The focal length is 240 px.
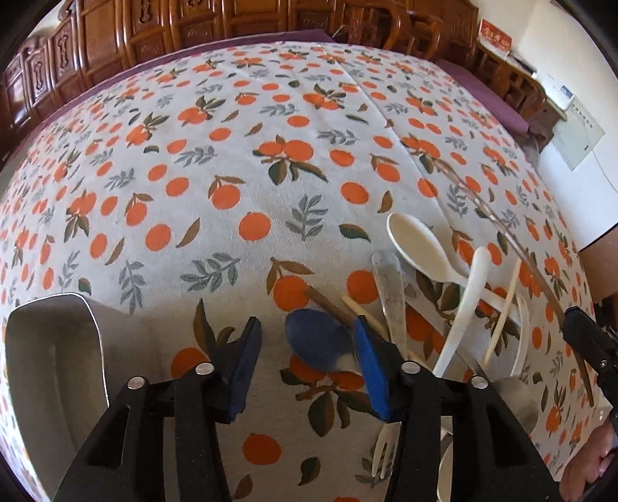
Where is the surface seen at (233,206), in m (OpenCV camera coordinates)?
(-0.052, -0.030, 0.157)

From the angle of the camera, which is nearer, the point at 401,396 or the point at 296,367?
the point at 401,396

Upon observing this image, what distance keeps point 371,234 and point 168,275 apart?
5.29 inches

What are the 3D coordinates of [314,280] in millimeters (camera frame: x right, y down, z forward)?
(3, 17, 140)

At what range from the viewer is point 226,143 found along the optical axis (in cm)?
18.5

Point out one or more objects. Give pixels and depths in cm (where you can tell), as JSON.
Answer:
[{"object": "orange-print tablecloth", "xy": [230, 172], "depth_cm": 17.1}, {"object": "grey container", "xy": [54, 348]}, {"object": "blue spoon", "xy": [317, 338], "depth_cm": 11.9}]

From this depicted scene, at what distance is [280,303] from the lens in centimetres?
13.2

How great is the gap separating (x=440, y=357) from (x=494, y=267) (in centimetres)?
9.9

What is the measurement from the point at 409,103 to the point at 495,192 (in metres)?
0.155

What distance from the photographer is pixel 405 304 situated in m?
0.138

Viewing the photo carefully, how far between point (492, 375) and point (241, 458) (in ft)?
0.574

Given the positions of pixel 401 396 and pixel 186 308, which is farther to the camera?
pixel 186 308

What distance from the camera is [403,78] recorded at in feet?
0.976

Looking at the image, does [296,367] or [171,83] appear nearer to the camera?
[296,367]

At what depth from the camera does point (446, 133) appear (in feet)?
0.760

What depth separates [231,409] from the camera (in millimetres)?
64

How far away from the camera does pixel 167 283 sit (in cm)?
13.0

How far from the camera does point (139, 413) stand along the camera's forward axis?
0.154ft
